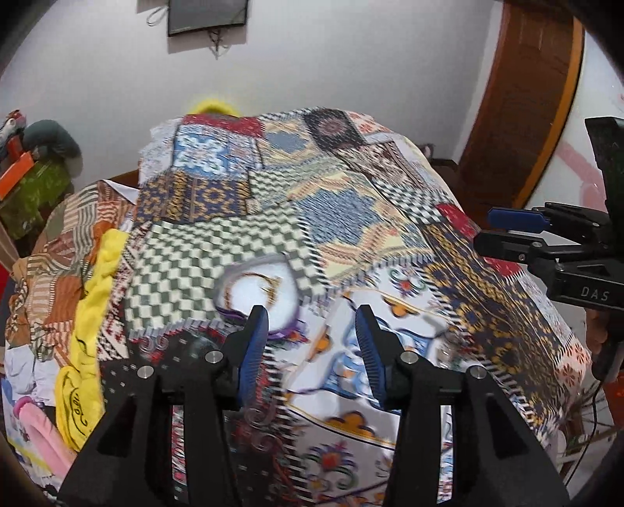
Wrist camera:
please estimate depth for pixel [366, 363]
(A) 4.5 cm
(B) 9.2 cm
B

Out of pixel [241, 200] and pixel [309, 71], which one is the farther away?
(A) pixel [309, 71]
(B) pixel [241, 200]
A

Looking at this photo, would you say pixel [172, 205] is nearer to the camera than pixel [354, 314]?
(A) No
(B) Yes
A

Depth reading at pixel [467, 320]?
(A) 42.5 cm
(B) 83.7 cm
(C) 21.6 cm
C

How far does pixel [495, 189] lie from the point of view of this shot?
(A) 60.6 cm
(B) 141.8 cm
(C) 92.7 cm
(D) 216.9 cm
B

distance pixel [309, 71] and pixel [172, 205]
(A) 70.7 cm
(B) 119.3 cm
B

